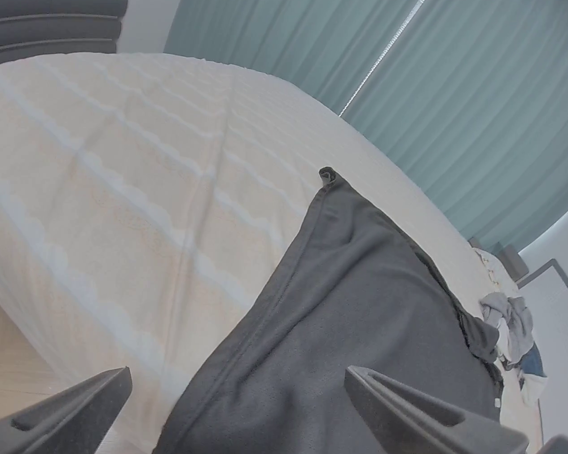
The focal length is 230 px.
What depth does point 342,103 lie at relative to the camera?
152.4 cm

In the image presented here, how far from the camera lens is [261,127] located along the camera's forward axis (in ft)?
1.342

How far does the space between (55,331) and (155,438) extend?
0.287 ft

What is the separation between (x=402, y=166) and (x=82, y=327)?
5.953 ft

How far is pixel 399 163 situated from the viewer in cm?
156.9

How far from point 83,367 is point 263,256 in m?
0.155

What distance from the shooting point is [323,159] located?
1.550 ft

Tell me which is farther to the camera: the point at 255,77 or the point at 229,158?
the point at 255,77

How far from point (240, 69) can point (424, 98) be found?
47.38 inches

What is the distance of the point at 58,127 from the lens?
0.153m

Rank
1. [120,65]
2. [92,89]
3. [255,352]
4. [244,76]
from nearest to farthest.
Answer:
[255,352] → [92,89] → [120,65] → [244,76]

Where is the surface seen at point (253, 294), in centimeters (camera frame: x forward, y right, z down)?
(16.2, -2.2, 4.8)

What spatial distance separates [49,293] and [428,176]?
1.875 metres

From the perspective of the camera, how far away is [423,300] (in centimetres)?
31.9

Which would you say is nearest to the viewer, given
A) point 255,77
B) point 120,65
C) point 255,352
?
point 255,352

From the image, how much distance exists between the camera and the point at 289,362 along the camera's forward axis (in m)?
0.141

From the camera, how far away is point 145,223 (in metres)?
0.148

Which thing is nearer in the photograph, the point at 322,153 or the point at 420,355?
the point at 420,355

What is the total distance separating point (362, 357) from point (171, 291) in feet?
0.539

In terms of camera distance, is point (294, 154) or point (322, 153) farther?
point (322, 153)

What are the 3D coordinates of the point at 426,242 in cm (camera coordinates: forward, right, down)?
(56.0, 36.3, 3.1)

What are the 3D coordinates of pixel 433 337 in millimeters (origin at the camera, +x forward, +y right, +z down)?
(275, 210, 140)

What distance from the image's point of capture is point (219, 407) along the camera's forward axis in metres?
0.101
